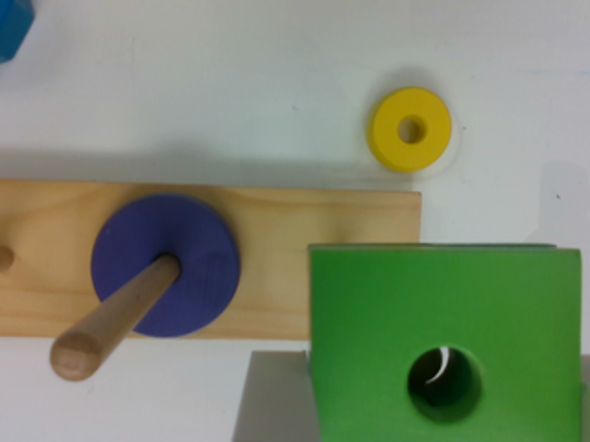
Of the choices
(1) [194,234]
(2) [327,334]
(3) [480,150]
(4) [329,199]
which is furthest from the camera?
(3) [480,150]

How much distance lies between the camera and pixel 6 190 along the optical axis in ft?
0.997

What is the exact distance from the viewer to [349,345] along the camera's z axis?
0.108 meters

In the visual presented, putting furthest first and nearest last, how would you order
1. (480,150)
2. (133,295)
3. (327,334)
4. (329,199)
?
(480,150) → (329,199) → (133,295) → (327,334)

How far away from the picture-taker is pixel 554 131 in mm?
336

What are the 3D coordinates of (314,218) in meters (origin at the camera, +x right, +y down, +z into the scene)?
(0.010, -0.001, 0.314)

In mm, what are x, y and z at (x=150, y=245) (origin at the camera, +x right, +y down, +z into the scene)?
(-75, 13, 290)

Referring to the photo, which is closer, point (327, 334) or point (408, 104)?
point (327, 334)

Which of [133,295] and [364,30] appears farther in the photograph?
[364,30]

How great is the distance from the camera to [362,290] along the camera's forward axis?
4.25 inches

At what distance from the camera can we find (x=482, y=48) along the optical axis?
1.086 feet

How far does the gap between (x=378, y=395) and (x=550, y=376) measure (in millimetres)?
33

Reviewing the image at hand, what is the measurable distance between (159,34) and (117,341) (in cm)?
21.0

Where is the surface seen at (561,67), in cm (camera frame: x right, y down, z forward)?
(15.5, -8.9, 33.4)

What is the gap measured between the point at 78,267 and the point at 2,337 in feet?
0.226

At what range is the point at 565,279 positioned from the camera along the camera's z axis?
0.108m

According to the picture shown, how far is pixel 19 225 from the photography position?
0.305 m

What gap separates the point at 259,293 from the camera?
1.038 ft

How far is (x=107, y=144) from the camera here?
0.325 metres

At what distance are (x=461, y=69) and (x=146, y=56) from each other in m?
0.181

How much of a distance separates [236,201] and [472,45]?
0.539ft

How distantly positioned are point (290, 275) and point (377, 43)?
14.3 cm

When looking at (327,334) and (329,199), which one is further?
(329,199)
